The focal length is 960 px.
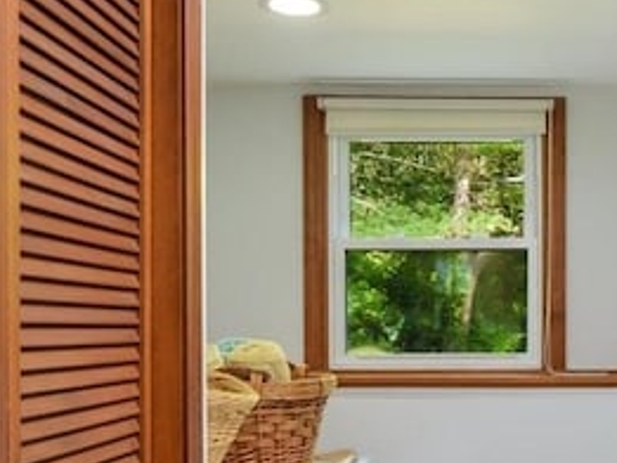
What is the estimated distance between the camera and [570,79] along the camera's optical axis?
331 centimetres

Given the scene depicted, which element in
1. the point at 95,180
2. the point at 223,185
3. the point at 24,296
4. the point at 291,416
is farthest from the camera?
the point at 223,185

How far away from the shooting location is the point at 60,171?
1249 mm

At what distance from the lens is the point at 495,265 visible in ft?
11.4

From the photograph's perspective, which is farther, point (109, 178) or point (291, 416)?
point (291, 416)

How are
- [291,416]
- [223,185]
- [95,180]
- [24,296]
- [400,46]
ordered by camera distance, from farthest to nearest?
[223,185], [400,46], [291,416], [95,180], [24,296]

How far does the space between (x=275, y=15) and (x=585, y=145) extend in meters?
1.27

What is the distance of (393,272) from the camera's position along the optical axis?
3527 millimetres

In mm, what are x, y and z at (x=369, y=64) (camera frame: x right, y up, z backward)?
(211, 547, -3242)

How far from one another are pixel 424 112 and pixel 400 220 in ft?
1.34

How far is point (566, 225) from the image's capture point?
11.1 feet

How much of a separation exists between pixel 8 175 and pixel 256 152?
8.19 ft

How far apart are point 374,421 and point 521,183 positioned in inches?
40.7

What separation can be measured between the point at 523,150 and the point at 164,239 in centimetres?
221

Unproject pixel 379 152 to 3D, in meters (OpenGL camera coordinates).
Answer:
(0.27, 0.29, -3.59)

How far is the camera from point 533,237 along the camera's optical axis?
3.45 meters

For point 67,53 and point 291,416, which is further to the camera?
point 291,416

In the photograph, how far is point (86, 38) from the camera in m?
1.34

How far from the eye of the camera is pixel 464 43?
295 cm

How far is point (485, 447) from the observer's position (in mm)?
3179

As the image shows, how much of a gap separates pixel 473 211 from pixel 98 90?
232cm

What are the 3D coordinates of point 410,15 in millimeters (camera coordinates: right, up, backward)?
(288, 598, -2714)

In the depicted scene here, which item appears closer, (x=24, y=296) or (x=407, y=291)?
(x=24, y=296)
